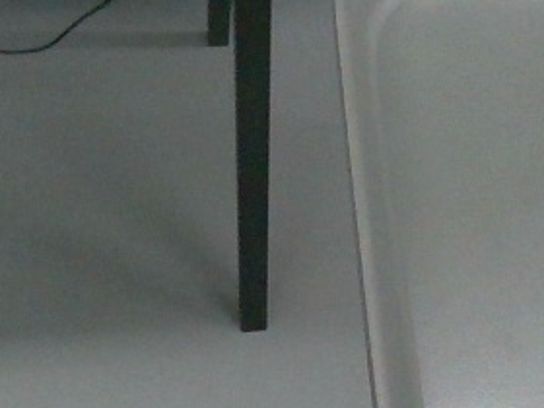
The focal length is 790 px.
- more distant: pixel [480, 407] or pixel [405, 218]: pixel [405, 218]
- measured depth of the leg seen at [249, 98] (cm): 86.6
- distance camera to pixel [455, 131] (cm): 13.9
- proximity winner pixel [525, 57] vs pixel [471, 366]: pixel [471, 366]
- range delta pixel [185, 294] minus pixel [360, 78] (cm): 96.5
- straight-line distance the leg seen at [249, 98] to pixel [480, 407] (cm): 77.4
